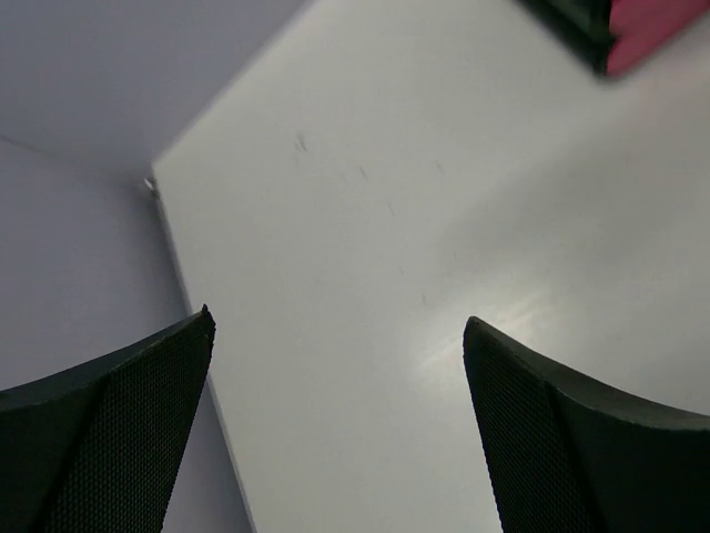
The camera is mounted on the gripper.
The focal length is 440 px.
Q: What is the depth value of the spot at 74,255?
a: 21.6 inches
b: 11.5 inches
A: a: 21.6 inches
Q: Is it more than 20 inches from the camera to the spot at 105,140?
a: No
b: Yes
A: b: Yes
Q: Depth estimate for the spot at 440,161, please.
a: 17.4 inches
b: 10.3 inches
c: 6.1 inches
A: a: 17.4 inches
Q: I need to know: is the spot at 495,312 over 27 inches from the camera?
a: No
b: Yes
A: a: No
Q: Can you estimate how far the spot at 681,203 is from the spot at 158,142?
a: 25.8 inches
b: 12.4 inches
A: a: 25.8 inches
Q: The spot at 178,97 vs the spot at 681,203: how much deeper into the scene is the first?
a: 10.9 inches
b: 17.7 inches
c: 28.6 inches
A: a: 10.9 inches
